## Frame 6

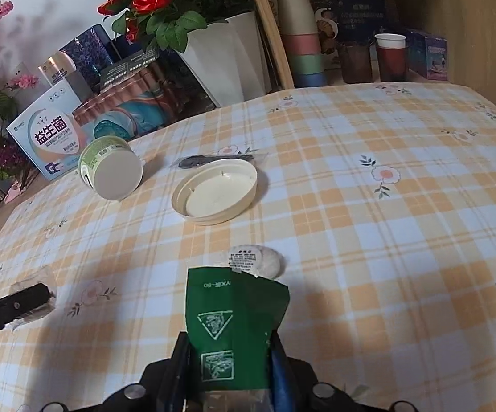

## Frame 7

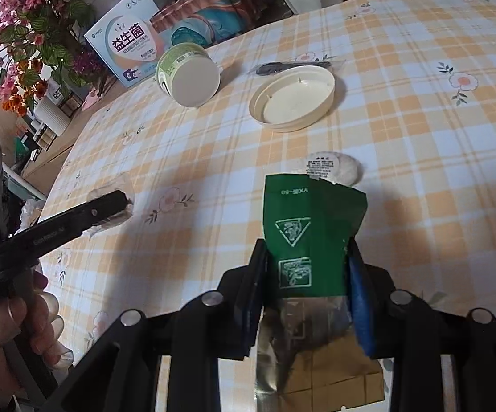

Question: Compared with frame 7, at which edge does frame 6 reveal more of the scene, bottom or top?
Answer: Top.

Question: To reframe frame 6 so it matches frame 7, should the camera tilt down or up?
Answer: Down.

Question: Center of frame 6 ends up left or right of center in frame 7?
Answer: Right.

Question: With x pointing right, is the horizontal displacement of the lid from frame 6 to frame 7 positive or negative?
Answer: Positive.

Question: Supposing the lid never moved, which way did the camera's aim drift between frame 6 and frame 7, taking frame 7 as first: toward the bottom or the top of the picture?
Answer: The top.

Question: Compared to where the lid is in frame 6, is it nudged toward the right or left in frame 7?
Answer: Right.

